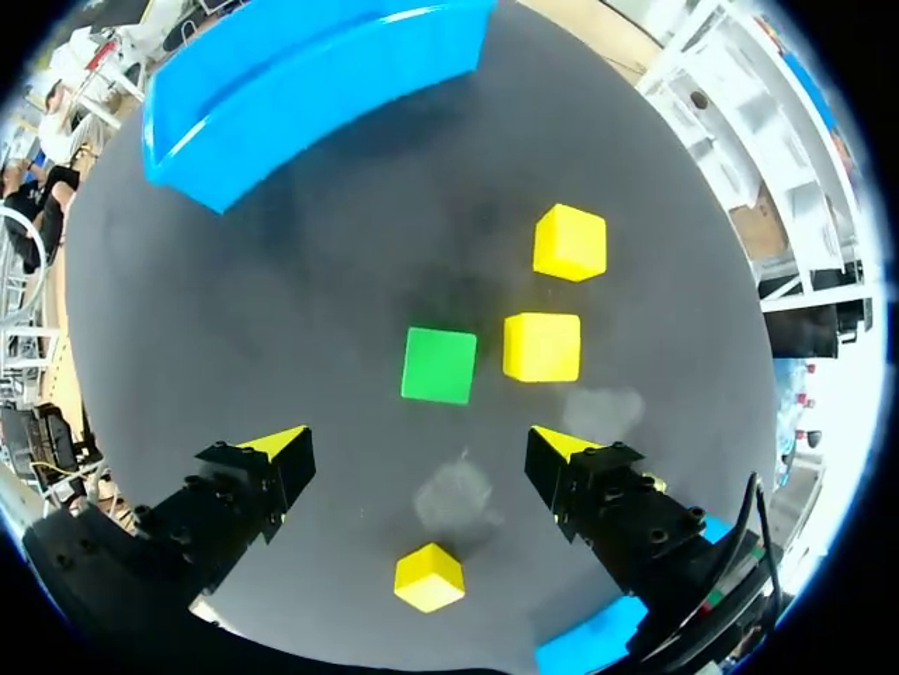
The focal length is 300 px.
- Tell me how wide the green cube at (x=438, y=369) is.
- ~3 centimeters
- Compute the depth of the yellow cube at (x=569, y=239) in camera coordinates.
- ~12 centimeters
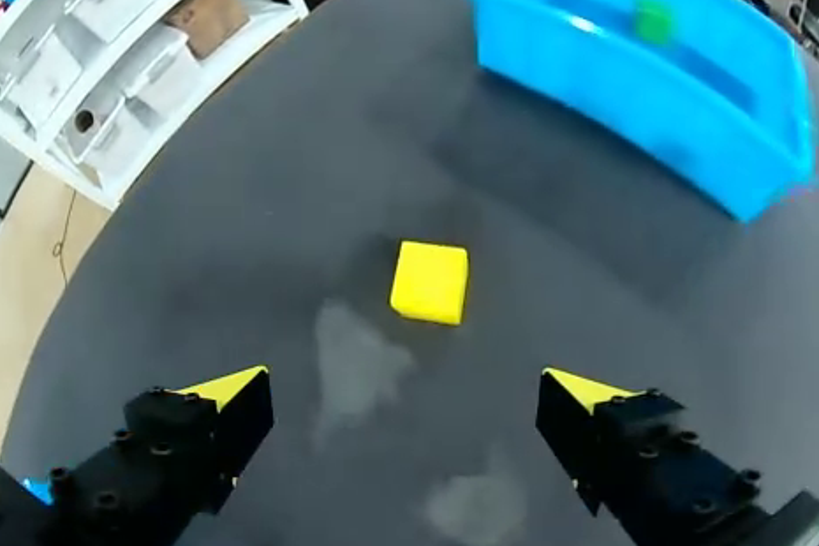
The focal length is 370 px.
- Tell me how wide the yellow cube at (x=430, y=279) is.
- ~3 centimeters
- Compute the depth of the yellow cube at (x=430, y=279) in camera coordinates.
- ~16 centimeters
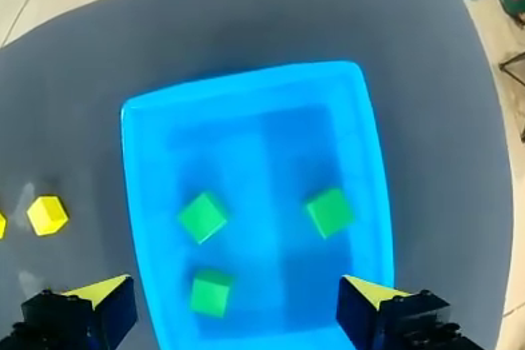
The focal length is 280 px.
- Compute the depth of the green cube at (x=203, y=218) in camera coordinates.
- ~21 centimeters
